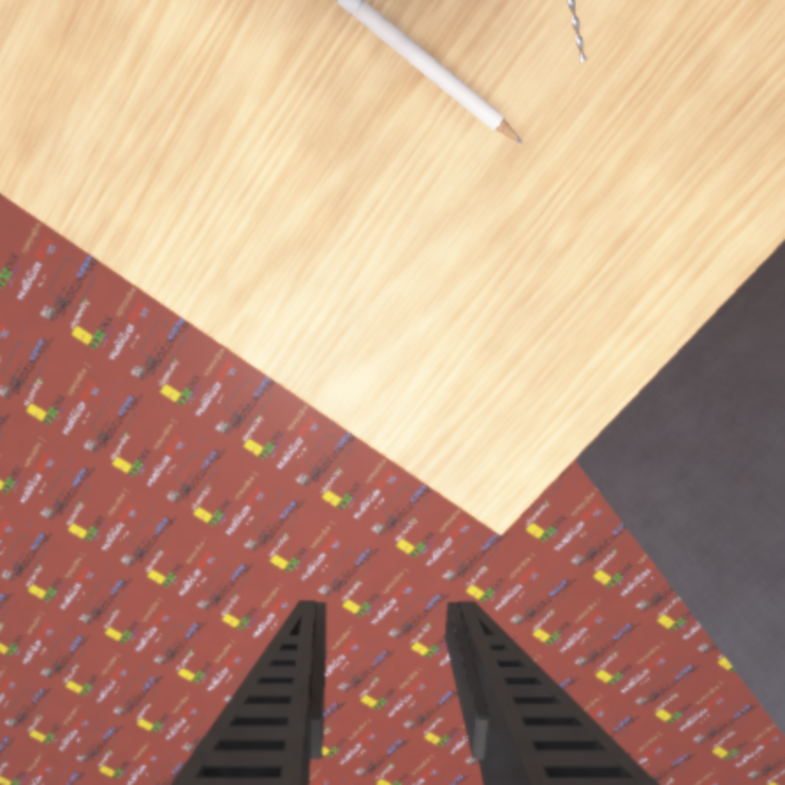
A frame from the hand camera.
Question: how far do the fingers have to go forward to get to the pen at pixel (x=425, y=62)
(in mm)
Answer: 234 mm.

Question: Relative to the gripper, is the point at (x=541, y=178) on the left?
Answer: Nope.

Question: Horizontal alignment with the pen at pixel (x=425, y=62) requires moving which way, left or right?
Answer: Right.

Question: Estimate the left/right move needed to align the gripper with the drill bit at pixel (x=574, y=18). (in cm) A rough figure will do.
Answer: 10 cm right.

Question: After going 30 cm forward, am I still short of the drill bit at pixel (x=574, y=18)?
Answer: Nope.

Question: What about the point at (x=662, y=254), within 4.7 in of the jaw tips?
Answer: Nope.

